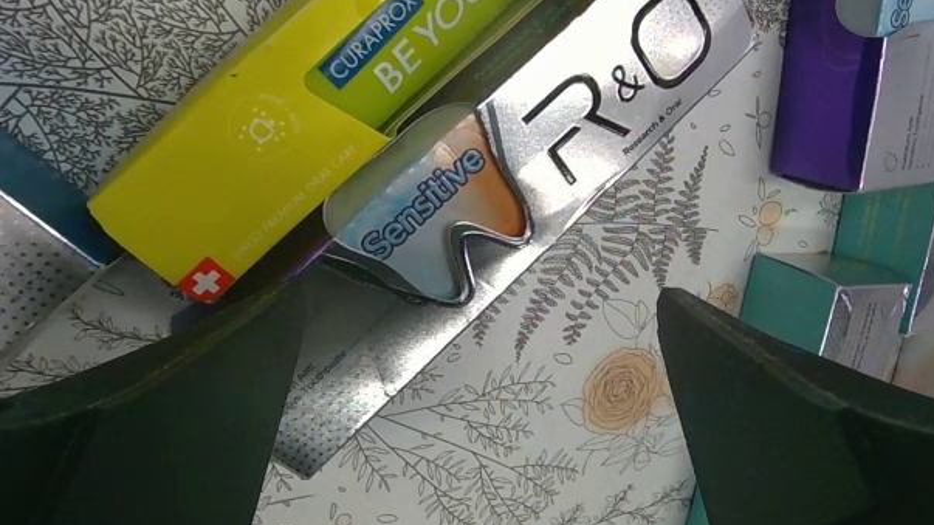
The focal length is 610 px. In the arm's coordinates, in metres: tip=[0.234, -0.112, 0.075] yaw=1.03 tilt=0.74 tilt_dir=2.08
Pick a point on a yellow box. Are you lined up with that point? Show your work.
Yellow box: at (301, 107)
Spot straight below the gripper: (450, 275)
Error right in the image ≈ -0.035 m
Error up in the image ≈ 0.045 m
Image right, in the arm's axes = (cos(yaw), sin(yaw)) = (cos(1.03), sin(1.03)) = (0.515, 0.857)
Image up, in the arm's axes = (-sin(yaw), cos(yaw)) = (-0.857, 0.515)
Move = error right · image right + error up · image up = -0.035 · (0.515, 0.857) + 0.045 · (-0.857, 0.515) = (-0.057, -0.007) m
Target = tip + move = (0.234, -0.112) + (-0.057, -0.007) = (0.177, -0.119) m
Distance to move = √((-0.057)² + (-0.007)²) = 0.057 m
Lined up (within 0.02 m)? 0.057 ≥ 0.02, so no
